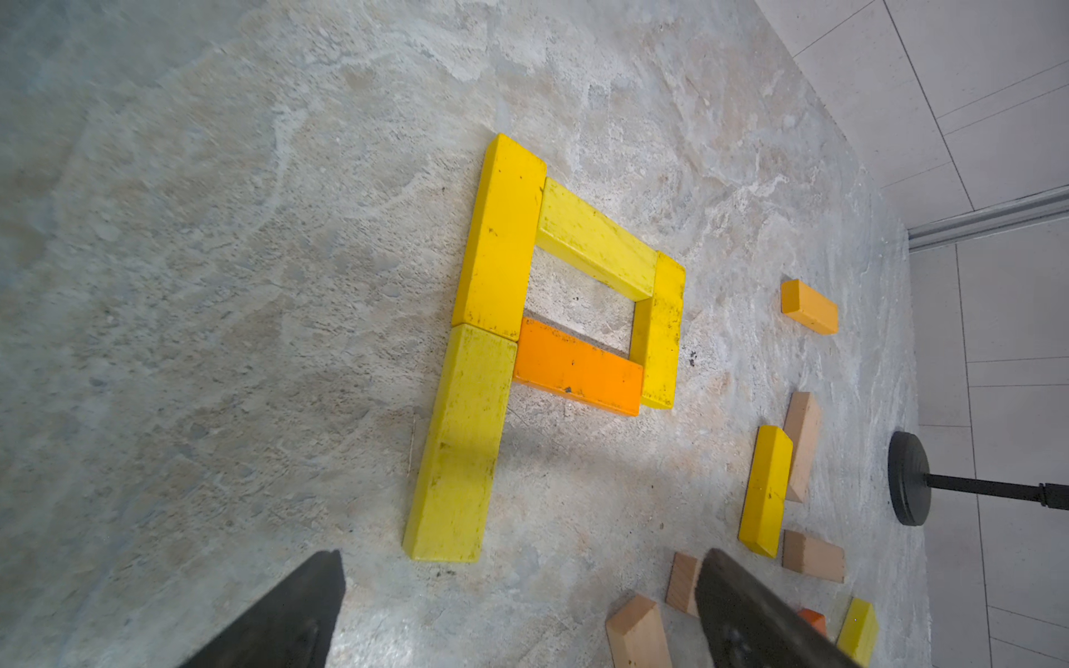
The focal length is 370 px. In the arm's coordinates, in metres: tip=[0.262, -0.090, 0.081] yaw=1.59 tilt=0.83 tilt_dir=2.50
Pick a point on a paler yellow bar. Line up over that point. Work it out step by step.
Paler yellow bar: at (451, 504)
Spot straight below the gripper: (436, 513)
Error right in the image ≈ 0.006 m
Error up in the image ≈ 0.002 m
Image right, in the arm's axes = (cos(yaw), sin(yaw)) = (cos(1.59), sin(1.59)) = (-0.019, 1.000)
Image up, in the arm's axes = (-sin(yaw), cos(yaw)) = (-1.000, -0.019)
Move = error right * image right + error up * image up = 0.006 * (-0.019, 1.000) + 0.002 * (-1.000, -0.019) = (-0.002, 0.006) m
New position = tip + move = (0.262, -0.090) + (-0.002, 0.006) = (0.260, -0.084) m
Length of the move = sqrt((-0.002)^2 + 0.006^2) = 0.006 m
Lined up before the move (within 0.02 m)? 0.006 < 0.02, so yes
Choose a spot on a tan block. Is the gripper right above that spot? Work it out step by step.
Tan block: at (803, 421)
Spot straight below the gripper: (436, 513)
Error right in the image ≈ 0.326 m
Error up in the image ≈ 0.027 m
Image right, in the arm's axes = (cos(yaw), sin(yaw)) = (cos(1.59), sin(1.59)) = (-0.019, 1.000)
Image up, in the arm's axes = (-sin(yaw), cos(yaw)) = (-1.000, -0.019)
Move = error right * image right + error up * image up = 0.326 * (-0.019, 1.000) + 0.027 * (-1.000, -0.019) = (-0.033, 0.325) m
New position = tip + move = (0.262, -0.090) + (-0.033, 0.325) = (0.229, 0.235) m
Length of the move = sqrt((-0.033)^2 + 0.325^2) = 0.327 m
Lined up (within 0.02 m)? 0.327 >= 0.02, so no
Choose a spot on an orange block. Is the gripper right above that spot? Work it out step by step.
Orange block: at (562, 365)
Spot straight below the gripper: (436, 513)
Error right in the image ≈ 0.061 m
Error up in the image ≈ 0.056 m
Image right, in the arm's axes = (cos(yaw), sin(yaw)) = (cos(1.59), sin(1.59)) = (-0.019, 1.000)
Image up, in the arm's axes = (-sin(yaw), cos(yaw)) = (-1.000, -0.019)
Move = error right * image right + error up * image up = 0.061 * (-0.019, 1.000) + 0.056 * (-1.000, -0.019) = (-0.057, 0.060) m
New position = tip + move = (0.262, -0.090) + (-0.057, 0.060) = (0.205, -0.030) m
Length of the move = sqrt((-0.057)^2 + 0.060^2) = 0.083 m
Lined up (within 0.02 m)? 0.083 >= 0.02, so no
